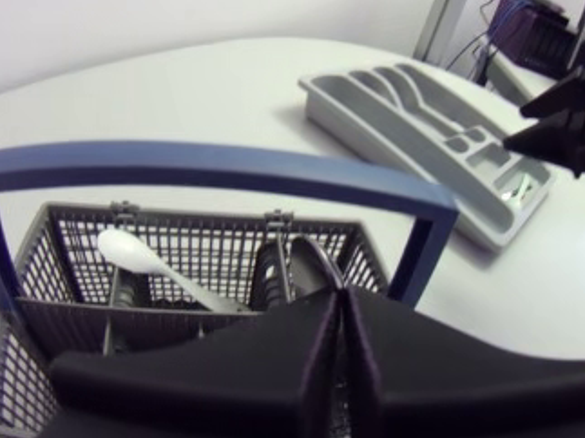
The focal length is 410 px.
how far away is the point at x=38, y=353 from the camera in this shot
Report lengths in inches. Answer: 8.2 in
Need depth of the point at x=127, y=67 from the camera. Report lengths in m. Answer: 0.611 m
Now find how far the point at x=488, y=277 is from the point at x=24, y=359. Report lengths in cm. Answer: 44.4 cm
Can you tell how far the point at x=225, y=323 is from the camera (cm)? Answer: 21.0 cm
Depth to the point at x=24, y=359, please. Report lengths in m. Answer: 0.196 m
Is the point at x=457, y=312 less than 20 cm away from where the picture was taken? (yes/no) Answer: no
